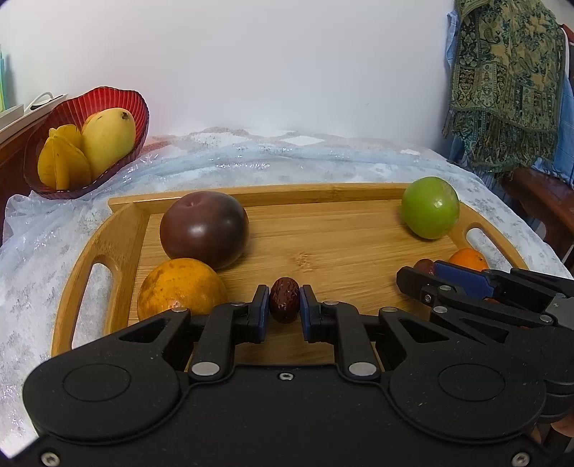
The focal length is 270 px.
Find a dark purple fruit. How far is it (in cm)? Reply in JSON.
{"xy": [204, 229], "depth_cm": 16.8}
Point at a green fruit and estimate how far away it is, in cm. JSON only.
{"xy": [430, 207], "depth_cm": 21.1}
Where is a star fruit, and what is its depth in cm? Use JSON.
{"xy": [62, 161], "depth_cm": 22.5}
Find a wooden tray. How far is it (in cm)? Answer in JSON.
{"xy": [323, 248], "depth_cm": 22.0}
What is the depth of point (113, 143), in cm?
26.7
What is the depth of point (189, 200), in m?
0.18
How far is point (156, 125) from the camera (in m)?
0.51
